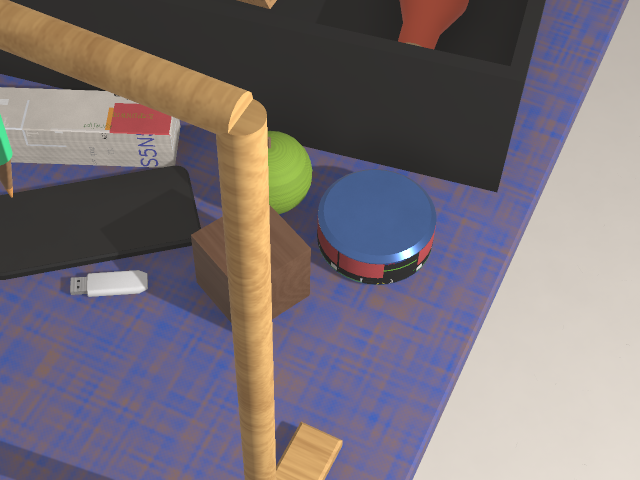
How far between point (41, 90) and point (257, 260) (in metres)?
0.480

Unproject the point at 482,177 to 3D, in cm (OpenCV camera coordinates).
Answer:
(12.3, -4.7, 82.3)

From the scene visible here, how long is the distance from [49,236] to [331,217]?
206 mm

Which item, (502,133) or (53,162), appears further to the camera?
(53,162)

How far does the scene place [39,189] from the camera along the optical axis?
32.03 inches

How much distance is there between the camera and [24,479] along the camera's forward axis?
687mm

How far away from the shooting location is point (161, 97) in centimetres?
35.2

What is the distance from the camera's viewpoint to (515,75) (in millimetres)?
739

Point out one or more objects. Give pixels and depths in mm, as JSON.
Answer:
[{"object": "can", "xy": [376, 226], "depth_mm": 767}]

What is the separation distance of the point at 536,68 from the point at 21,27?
2.034 feet

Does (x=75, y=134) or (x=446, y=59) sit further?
(x=75, y=134)

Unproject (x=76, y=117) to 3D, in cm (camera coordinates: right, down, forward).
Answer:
(-18.3, -9.2, 81.5)

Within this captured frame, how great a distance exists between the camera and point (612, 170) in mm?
1641

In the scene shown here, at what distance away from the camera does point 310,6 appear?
94.6 centimetres

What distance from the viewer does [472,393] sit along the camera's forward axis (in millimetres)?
1413

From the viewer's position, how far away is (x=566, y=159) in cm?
165.1

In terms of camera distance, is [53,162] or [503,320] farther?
[503,320]

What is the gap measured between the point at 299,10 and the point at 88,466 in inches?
17.48
